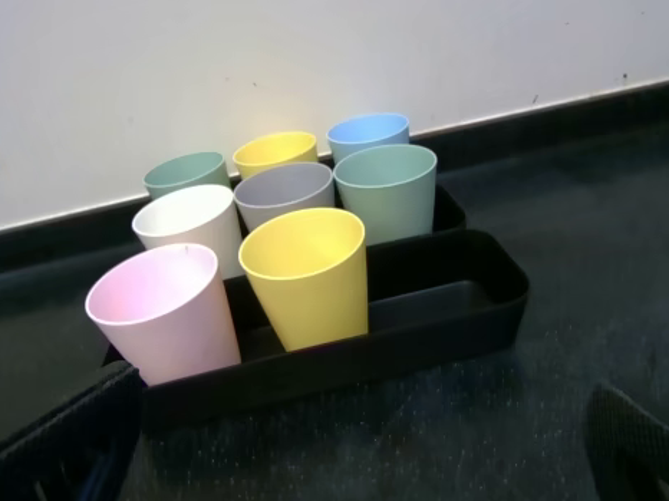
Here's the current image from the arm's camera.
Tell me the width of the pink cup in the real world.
6.5 cm
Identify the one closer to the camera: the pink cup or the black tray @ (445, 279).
the pink cup
